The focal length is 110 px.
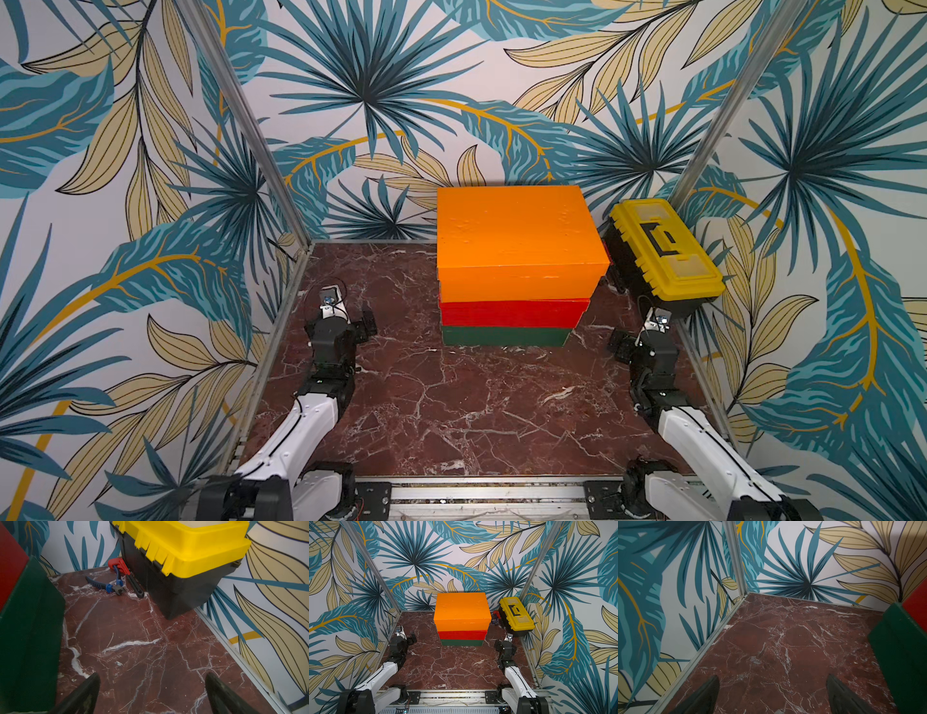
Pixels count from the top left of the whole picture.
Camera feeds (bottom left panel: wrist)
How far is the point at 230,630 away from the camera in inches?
11.64

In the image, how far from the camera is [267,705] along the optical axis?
0.609ft

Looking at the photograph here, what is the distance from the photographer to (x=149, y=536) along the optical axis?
7.64 inches

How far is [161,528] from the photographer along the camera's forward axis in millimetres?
175

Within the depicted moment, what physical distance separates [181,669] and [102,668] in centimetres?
15.7

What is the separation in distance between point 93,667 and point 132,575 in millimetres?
296

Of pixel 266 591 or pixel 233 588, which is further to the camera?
pixel 233 588

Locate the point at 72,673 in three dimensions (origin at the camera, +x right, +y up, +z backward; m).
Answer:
(-0.151, -0.102, -0.206)

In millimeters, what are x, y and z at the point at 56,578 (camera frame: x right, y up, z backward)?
(-327, 121, -372)

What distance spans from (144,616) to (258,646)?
272 millimetres

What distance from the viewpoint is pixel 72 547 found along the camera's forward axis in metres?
0.383

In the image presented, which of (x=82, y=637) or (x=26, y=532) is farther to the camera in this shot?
(x=26, y=532)

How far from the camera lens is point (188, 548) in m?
0.150

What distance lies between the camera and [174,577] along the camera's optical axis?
0.555 ft

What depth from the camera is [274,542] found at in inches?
6.95

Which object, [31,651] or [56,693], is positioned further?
[56,693]

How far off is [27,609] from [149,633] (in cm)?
21.7
